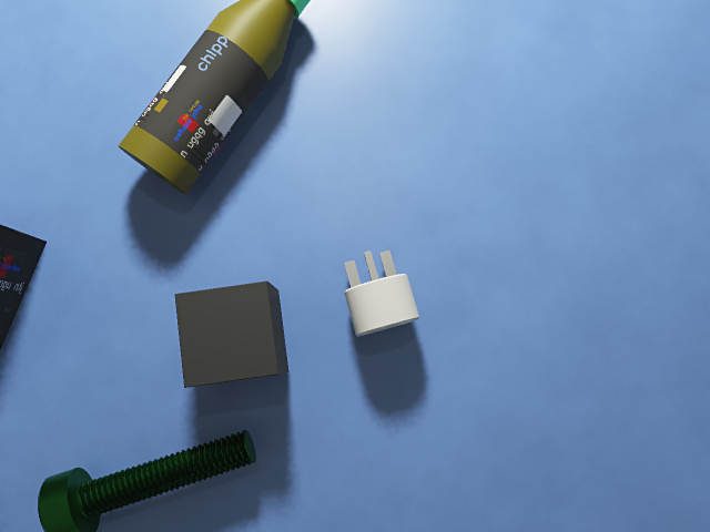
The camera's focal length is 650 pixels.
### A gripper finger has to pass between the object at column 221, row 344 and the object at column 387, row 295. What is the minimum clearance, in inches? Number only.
1.6

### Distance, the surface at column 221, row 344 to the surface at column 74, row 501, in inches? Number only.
4.7

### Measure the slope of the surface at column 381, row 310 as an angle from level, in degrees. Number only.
2

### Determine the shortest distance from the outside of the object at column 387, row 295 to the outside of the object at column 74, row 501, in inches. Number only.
3.2

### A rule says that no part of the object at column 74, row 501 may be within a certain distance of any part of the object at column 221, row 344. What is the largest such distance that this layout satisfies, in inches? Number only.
1.1

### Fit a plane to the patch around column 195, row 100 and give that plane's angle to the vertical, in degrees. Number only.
76

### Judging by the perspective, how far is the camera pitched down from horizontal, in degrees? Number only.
82

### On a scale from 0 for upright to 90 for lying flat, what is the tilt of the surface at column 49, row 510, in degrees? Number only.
82

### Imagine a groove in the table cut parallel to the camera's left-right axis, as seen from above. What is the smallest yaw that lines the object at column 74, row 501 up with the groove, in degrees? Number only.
18

